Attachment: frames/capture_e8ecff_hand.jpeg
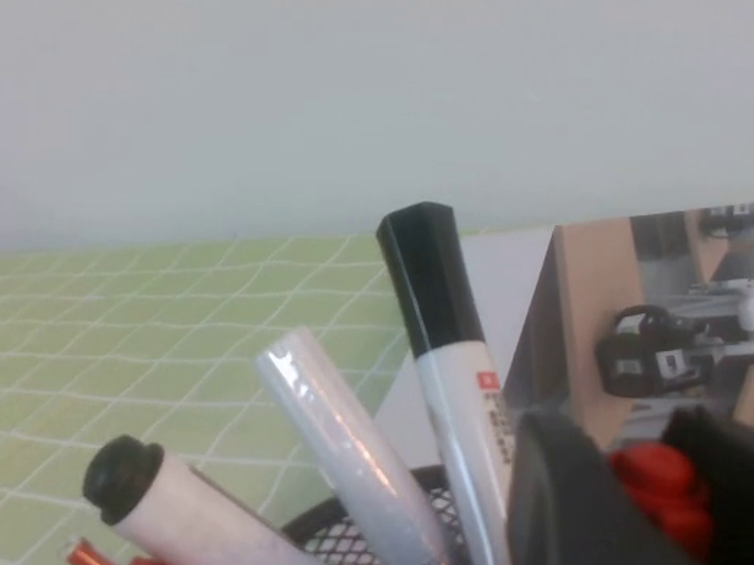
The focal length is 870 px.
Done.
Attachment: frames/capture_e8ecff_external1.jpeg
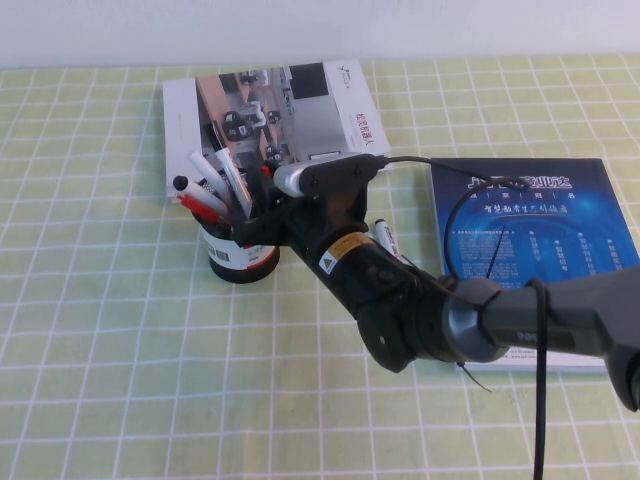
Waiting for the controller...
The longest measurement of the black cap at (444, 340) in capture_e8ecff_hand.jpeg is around 0.03 m.
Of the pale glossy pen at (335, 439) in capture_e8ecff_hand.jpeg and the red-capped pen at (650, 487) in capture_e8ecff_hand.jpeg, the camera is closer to the red-capped pen.
